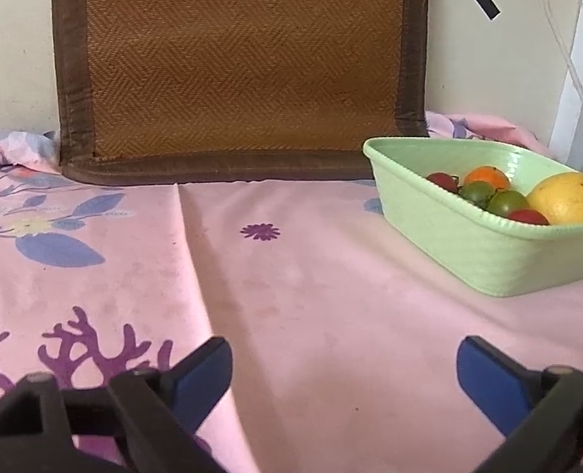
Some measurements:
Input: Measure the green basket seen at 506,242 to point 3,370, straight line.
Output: 249 millimeters
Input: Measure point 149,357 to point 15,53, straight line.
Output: 379 millimeters
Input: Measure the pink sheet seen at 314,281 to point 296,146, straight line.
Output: 250 millimeters
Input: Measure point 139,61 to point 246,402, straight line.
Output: 364 millimeters
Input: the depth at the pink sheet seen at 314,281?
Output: 263 millimeters
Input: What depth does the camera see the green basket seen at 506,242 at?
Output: 229 millimeters
